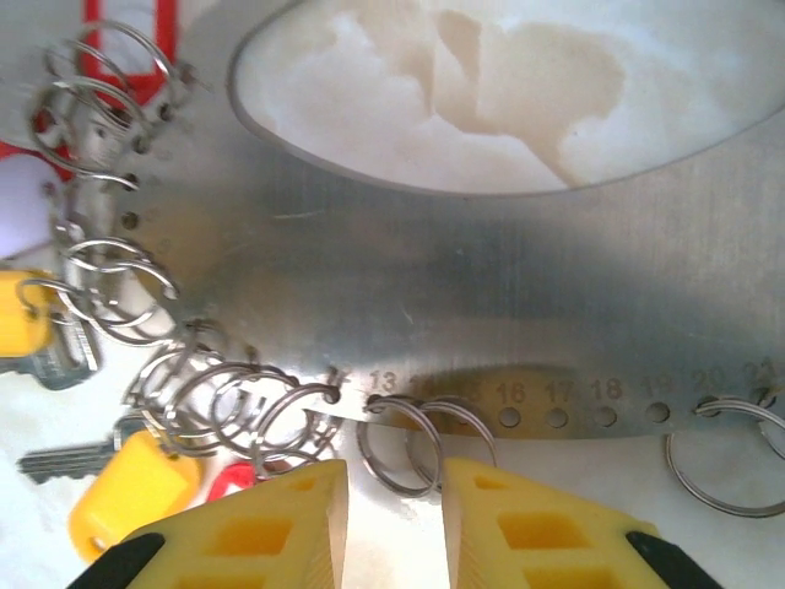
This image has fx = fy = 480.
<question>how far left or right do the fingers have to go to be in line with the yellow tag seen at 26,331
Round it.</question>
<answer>left by 9 cm</answer>
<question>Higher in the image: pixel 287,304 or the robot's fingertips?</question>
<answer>pixel 287,304</answer>
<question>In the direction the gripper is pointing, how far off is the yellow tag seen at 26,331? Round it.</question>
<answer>about 4 cm</answer>
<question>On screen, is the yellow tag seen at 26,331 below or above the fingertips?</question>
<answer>above</answer>
